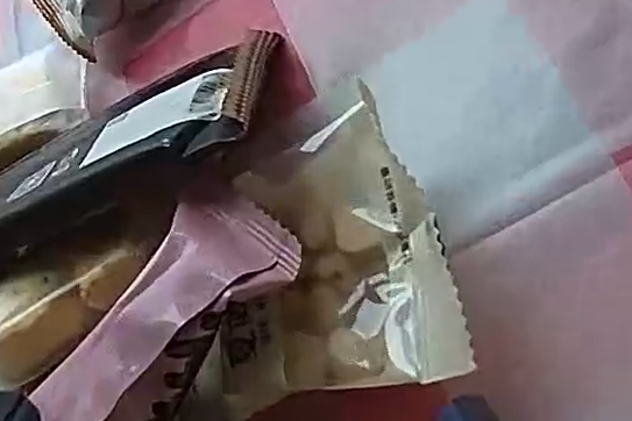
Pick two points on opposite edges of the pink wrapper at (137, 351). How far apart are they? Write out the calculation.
True size ≈ 2.4 cm
Edge pixels: (102, 321), (185, 392)
Size in pixels = √((185 - 102)² + (392 - 321)²) = 109 px
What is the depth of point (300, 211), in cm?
16.0
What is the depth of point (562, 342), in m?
0.139
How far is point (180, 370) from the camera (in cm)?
14.9
